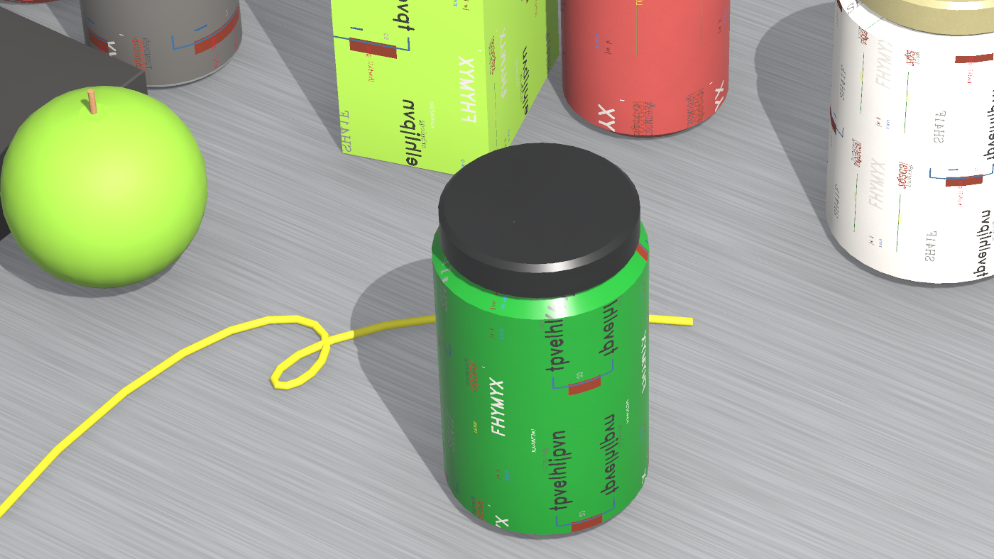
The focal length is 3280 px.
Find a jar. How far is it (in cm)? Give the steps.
Position in the image: (542, 338)
Edges: (540, 142), (540, 534)
Apparent span = 534 - 142 = 392 px
Physical span ~ 13.9 cm
Depth = focal length * physical span / apparent span = 3280 * 13.9 / 392 = 116.3 cm
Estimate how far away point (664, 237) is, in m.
1.282
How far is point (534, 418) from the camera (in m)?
1.116
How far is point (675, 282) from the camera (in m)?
1.261
